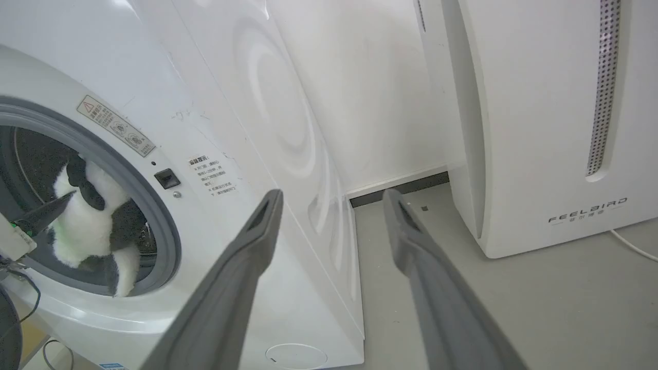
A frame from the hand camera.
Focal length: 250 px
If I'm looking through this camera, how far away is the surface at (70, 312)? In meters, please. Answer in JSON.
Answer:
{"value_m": 0.451}
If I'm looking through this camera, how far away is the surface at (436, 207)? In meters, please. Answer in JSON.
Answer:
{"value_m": 0.775}
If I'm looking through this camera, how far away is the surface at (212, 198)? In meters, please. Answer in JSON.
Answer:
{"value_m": 0.280}
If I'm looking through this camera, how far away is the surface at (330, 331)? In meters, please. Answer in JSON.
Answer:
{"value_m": 0.416}
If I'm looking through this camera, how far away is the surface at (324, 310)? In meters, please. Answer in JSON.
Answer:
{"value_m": 0.382}
